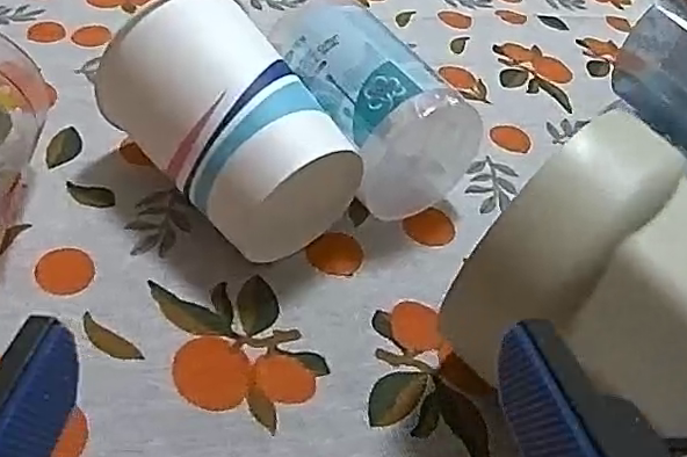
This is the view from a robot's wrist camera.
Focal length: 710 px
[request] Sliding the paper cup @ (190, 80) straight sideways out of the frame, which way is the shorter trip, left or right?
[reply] left
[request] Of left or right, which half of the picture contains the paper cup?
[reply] left
